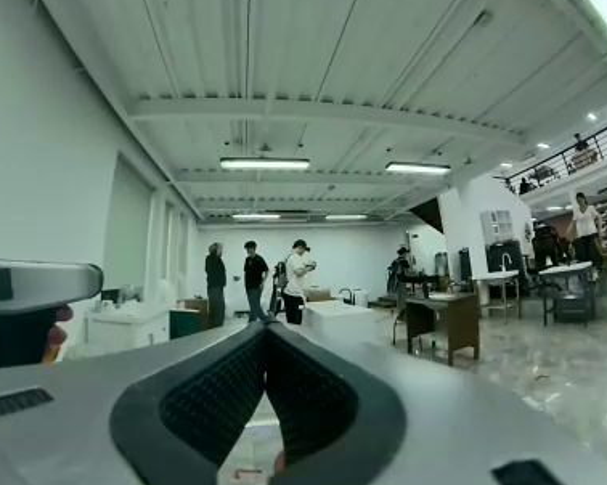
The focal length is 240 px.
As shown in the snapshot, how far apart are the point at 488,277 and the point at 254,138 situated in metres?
4.441

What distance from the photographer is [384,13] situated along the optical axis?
1.268m

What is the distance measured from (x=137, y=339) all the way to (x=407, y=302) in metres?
2.987

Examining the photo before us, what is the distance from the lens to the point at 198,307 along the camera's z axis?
4.212 meters

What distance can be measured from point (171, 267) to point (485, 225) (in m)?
6.195

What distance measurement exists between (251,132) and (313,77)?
1138mm

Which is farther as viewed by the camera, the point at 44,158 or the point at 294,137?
the point at 294,137

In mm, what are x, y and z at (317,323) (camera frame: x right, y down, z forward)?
(206, 1158, 3472)

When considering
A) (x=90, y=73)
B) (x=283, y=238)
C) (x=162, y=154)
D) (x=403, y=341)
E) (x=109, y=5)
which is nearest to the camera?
(x=109, y=5)

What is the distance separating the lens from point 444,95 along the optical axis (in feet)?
7.285

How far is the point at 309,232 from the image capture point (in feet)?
17.521

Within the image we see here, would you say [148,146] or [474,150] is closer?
[148,146]

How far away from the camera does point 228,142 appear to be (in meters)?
2.901

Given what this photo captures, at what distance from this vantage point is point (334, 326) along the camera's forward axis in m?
3.284

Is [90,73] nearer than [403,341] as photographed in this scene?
Yes

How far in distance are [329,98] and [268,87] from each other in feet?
2.232

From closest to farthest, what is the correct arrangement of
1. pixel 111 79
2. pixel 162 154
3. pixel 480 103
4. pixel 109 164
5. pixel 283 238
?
pixel 111 79, pixel 109 164, pixel 480 103, pixel 162 154, pixel 283 238

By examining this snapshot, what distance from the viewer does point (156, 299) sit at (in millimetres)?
3422

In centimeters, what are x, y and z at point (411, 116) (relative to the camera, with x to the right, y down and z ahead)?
(130.1, -140.9, 250.2)

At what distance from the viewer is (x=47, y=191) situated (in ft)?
3.594

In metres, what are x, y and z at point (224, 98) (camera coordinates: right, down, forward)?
(-0.762, -1.408, 2.030)

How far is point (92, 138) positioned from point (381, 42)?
263.6 centimetres

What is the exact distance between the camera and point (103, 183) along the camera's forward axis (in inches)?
71.37
